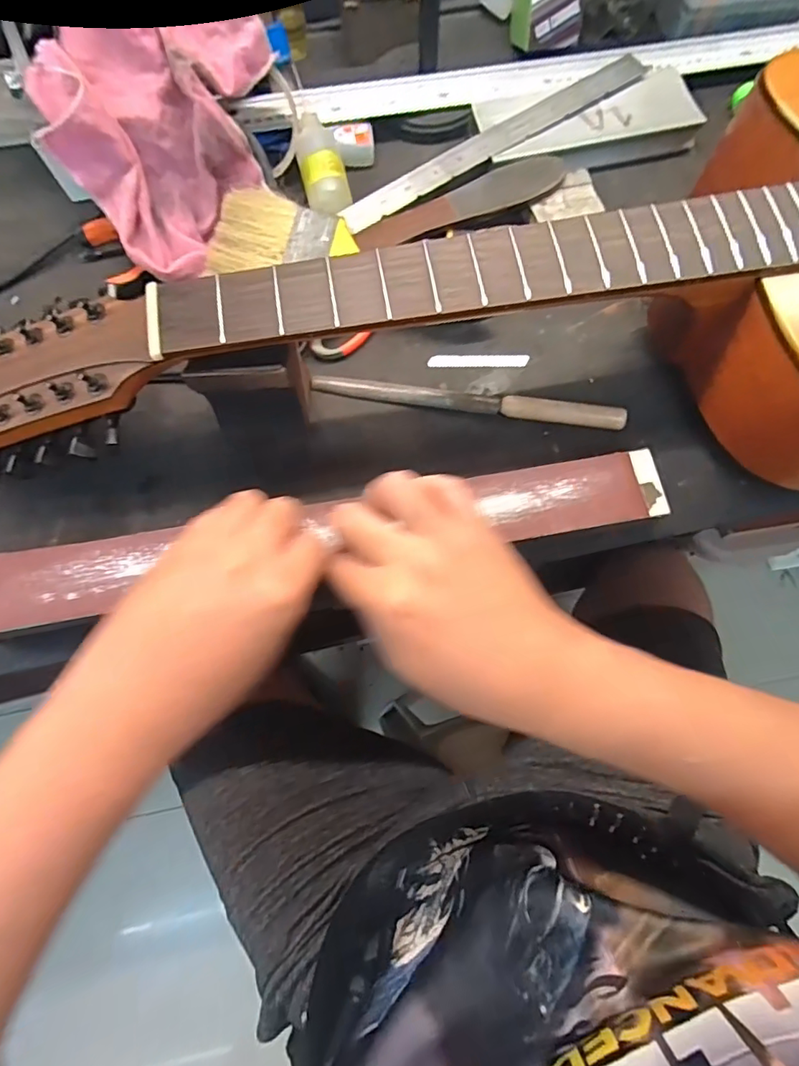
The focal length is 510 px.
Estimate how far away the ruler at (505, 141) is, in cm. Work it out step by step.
Endpoints: (350, 228), (637, 59)
Actual span ~ 28.8 cm
Apparent span = sqrt((637 - 350)**2 + (228 - 59)**2) = 333 px
Depth = focal length * actual span / apparent span = 510 * 28.8 / 333 = 44.1 cm
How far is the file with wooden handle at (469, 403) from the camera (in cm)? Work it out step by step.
Endpoints: (311, 383), (626, 420)
Actual span ~ 24.6 cm
Apparent span = sqrt((626 - 311)**2 + (420 - 383)**2) = 317 px
Depth = focal length * actual span / apparent span = 510 * 24.6 / 317 = 39.6 cm
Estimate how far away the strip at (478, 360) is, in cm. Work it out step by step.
Endpoints: (427, 361), (528, 361)
Actual span ~ 8.1 cm
Apparent span = 528 - 427 = 101 px
Depth = focal length * actual span / apparent span = 510 * 8.1 / 101 = 40.9 cm
